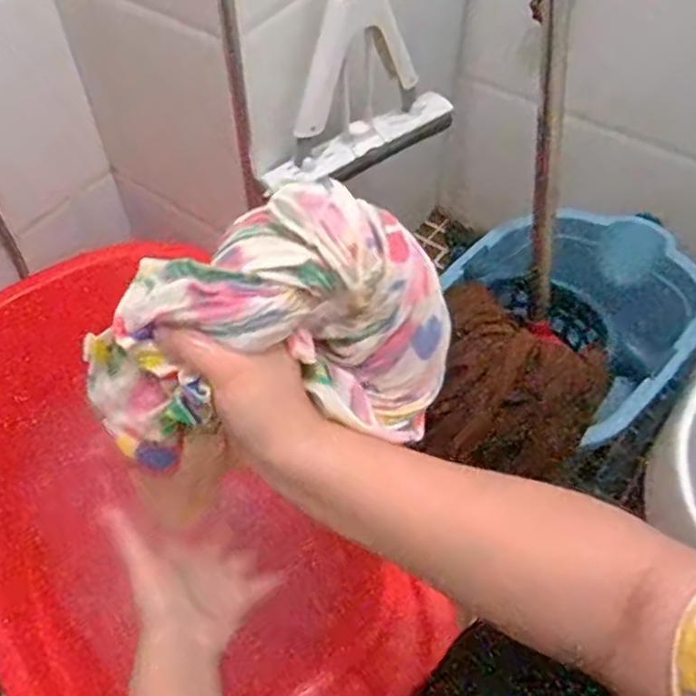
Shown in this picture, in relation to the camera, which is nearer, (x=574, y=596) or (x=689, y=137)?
(x=574, y=596)

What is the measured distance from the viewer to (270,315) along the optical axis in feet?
1.238

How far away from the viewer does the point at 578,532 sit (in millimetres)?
385

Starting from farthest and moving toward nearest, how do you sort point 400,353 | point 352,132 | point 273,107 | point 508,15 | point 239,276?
1. point 508,15
2. point 352,132
3. point 273,107
4. point 400,353
5. point 239,276

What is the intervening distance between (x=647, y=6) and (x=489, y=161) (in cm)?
32.0

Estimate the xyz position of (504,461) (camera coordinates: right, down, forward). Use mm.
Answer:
(172, 126, 770)

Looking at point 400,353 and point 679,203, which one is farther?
point 679,203

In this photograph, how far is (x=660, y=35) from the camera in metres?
0.969

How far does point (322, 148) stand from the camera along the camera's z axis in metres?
0.806

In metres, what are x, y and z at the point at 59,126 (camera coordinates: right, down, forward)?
(-0.401, -0.308, 0.907)

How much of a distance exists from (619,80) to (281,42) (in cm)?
58.2

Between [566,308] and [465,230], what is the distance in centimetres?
53.0

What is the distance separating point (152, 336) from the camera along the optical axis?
1.261 ft

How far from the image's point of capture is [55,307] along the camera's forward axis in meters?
0.902

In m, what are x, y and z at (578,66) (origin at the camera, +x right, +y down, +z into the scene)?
(0.351, -0.435, 1.078)

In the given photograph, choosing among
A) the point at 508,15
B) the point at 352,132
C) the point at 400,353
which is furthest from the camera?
the point at 508,15

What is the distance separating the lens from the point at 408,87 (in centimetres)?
82.2

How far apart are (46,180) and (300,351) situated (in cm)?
70.1

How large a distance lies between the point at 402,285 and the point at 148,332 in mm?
148

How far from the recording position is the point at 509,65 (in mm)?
1074

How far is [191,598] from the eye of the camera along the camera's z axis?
498 mm

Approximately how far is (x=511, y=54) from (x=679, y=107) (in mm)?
251

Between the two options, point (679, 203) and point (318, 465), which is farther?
point (679, 203)
